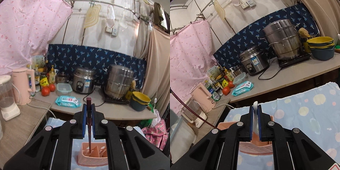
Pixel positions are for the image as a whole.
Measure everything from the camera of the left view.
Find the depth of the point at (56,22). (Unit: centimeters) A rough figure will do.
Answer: 75 cm.
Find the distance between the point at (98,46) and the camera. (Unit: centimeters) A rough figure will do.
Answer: 102 cm.
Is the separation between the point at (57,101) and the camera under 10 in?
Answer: No.
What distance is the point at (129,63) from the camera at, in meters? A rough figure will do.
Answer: 0.96 m.
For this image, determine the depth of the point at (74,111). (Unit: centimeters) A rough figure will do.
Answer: 56 cm.
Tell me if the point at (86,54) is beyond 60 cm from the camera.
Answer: Yes.
